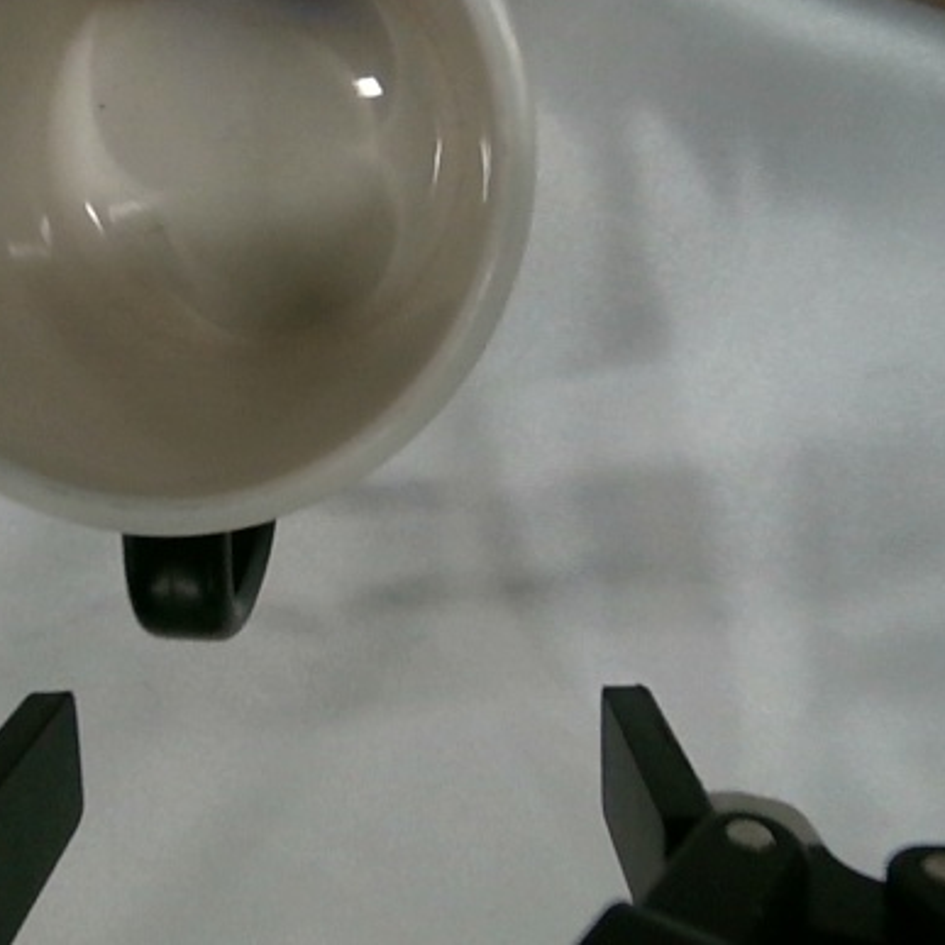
1. need to line the fingers up with the cup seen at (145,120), which way, left or right?
left
2. how far ahead along the gripper direction is the cup
~0.046 m
